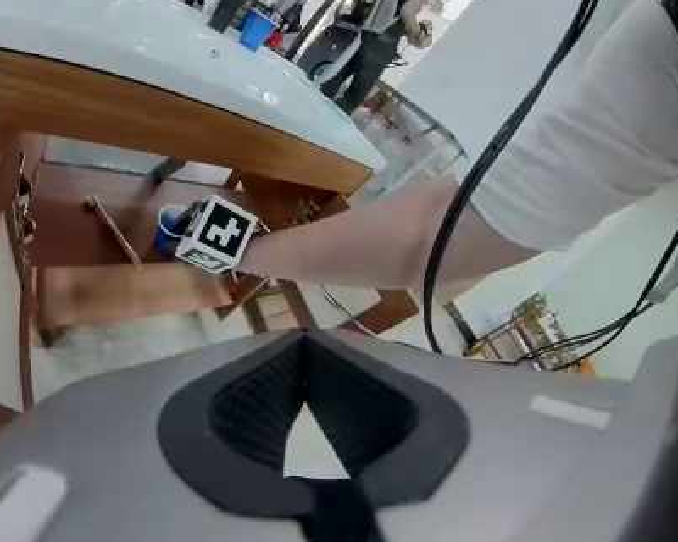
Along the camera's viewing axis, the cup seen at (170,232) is 36.4 cm out.
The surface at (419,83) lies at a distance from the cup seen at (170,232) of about 270.3 cm.
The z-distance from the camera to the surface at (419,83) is 207.3 cm.
